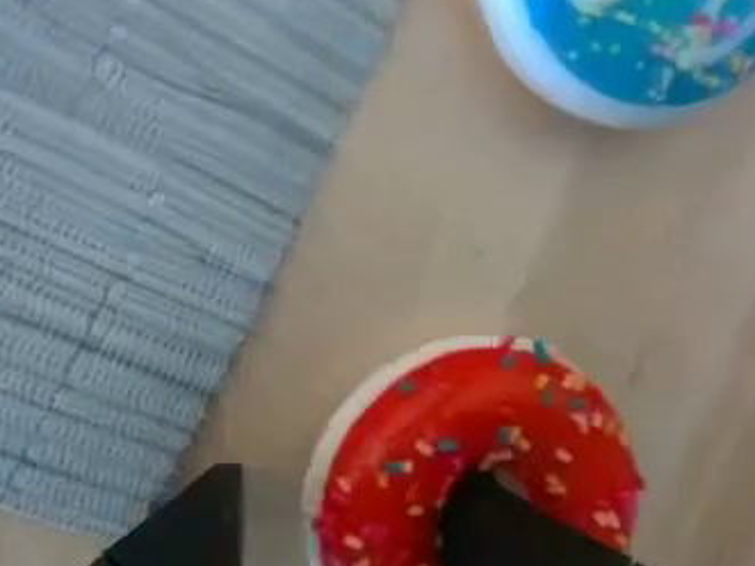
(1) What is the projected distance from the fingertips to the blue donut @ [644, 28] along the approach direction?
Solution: approximately 1.9 centimeters
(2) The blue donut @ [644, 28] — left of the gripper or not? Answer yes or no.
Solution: no
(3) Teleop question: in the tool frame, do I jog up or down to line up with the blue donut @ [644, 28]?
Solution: up
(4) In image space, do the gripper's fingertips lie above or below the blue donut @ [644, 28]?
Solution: below
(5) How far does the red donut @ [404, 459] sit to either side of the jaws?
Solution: 0.8 centimeters to the right
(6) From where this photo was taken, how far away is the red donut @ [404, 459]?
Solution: approximately 10.7 centimeters
